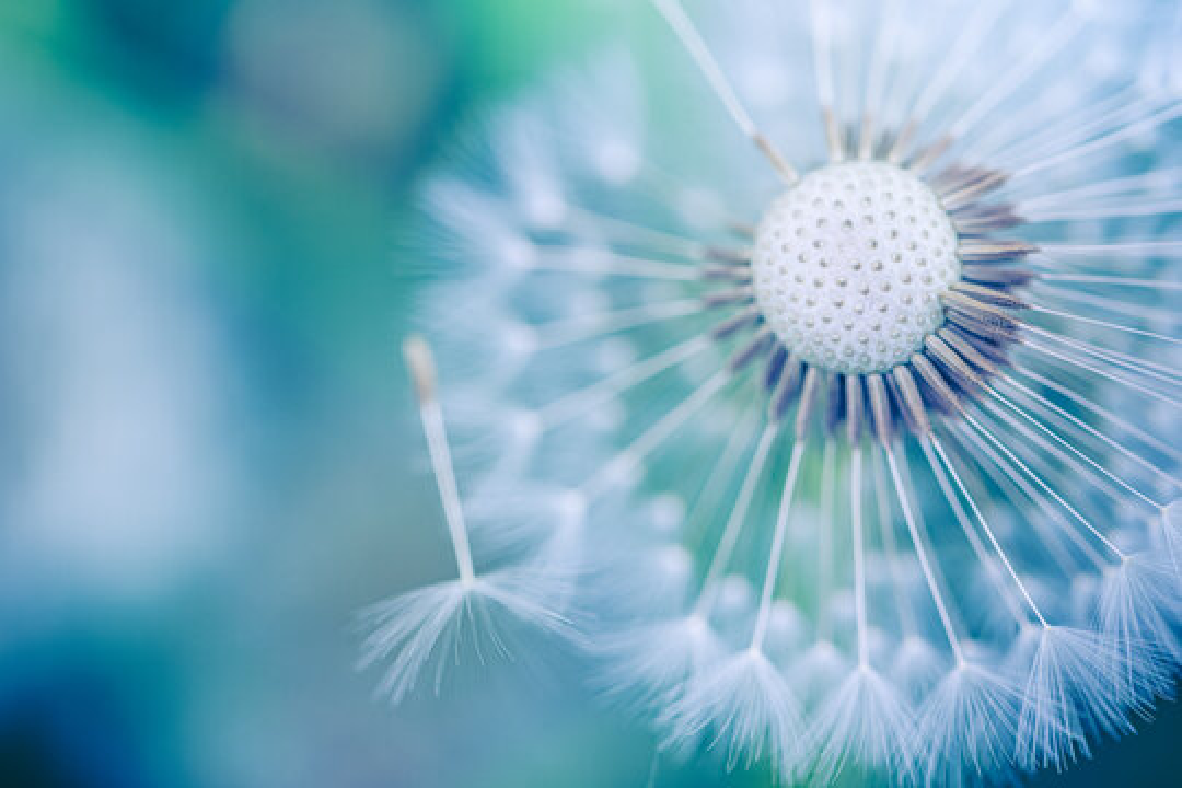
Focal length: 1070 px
Say the depth of the floating dandelion seed located at (460, 596). (Unit: metres) Round it. Just the number.
Answer: 0.04
How much distance lies between the floating dandelion seed located at (460, 596) and the bumpy textured center located at (854, 265), point to point, in metres? Round it. Just the number.
Answer: 0.02
Depth of the bumpy textured center from the viewer, in metres? Round it. Just the number.
Answer: 0.04
